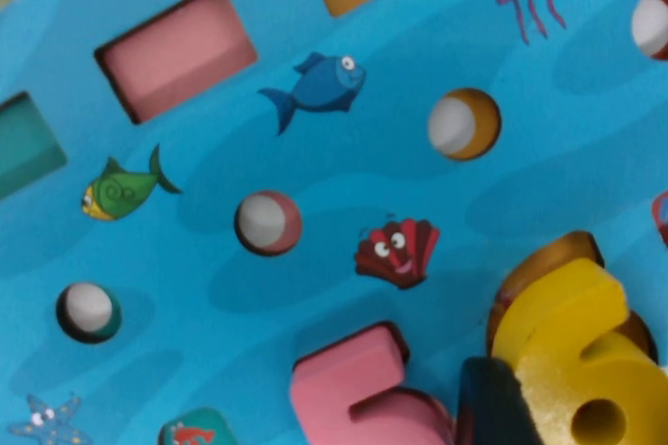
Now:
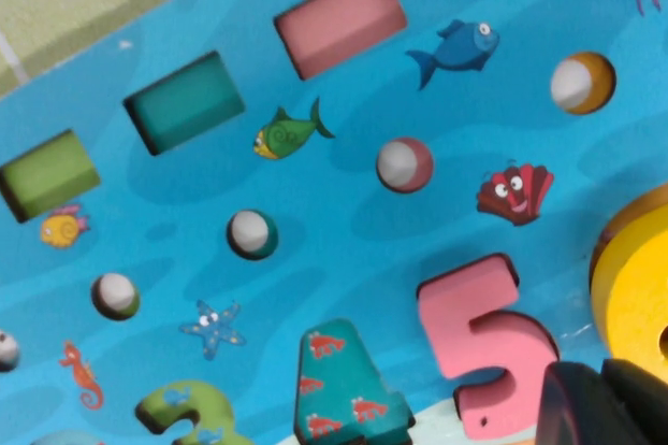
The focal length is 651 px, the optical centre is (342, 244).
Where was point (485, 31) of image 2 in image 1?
[349, 66]
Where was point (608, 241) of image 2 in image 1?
[507, 304]
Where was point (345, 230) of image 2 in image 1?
[202, 302]
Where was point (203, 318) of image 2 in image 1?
[36, 416]
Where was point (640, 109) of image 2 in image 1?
[531, 152]
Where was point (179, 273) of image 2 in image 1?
[2, 362]
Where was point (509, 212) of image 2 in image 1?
[393, 274]
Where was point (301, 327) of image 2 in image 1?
[158, 419]
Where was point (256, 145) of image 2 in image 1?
[84, 205]
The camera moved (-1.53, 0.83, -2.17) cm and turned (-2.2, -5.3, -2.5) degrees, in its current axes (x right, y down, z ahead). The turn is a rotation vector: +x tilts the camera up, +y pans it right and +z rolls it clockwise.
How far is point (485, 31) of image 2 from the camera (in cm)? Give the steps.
Same point in image 1: (349, 66)
Lens distortion: small
Corrected for the turn = (349, 66) rotated by (2.2, 5.3, 2.5) degrees = (418, 40)
Parallax in x = 418 - 485 = -67 px
Pixels from centre = 418 - 342 = 76 px
Depth = (focal length * move right - pixels from centre * move ahead) / parallax = (651 * (-1.53) - 76 * (-2.17)) / (-67) = (-996.03 - (-164.92)) / (-67) = -831.11 / (-67) = 12.4 cm
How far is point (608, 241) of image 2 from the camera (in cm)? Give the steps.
Same point in image 1: (507, 304)
Lens distortion: small
Corrected for the turn = (507, 304) rotated by (2.2, 5.3, 2.5) degrees = (570, 289)
Parallax in y = 289 - 241 = 48 px
Pixels from centre = 289 - 244 = 45 px
Depth = (focal length * move down - pixels from centre * move ahead) / parallax = (651 * 0.83 - 45 * (-2.17)) / 48 = (540.33 - (-97.65)) / 48 = 637.98 / 48 = 13.3 cm
